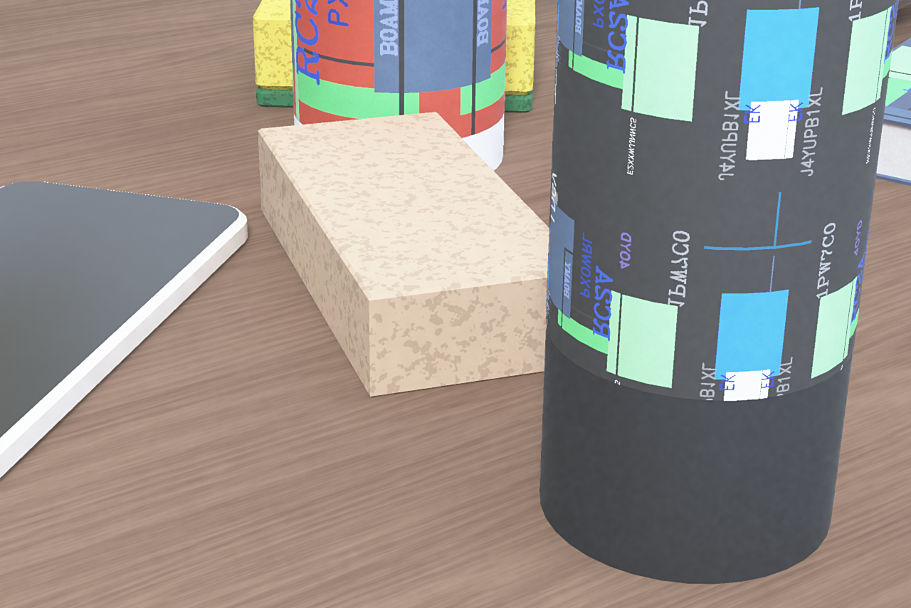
Input: Range to the surface at column 791, row 208? Use millimeters. Number only.
Output: 283
Input: In terms of distance from the camera, does the box located at column 409, row 250 exceed the surface at column 715, row 548? (Y/N)
Output: Y.
Input: Who is nearer to the camera, the surface at column 469, row 428 or the surface at column 823, row 594?
Output: surface at column 823, row 594
Input: Estimate the distance from the camera to the surface at column 692, row 453. Use millimeters. Number only.
Output: 302
